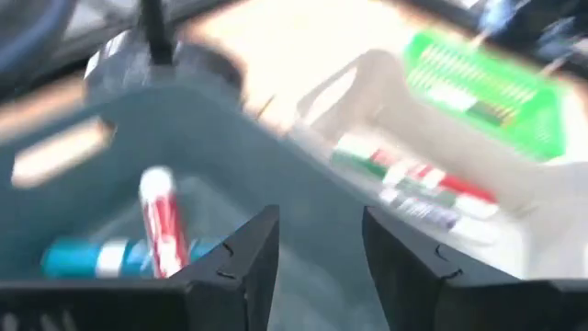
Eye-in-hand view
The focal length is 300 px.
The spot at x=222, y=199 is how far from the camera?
20.8 centimetres
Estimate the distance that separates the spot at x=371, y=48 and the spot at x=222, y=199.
15.7 centimetres
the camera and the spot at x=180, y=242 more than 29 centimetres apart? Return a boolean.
False
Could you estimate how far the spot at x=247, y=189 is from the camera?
18.9 centimetres
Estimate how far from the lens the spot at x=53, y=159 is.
21.3 centimetres
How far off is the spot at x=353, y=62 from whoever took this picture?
21.5 centimetres
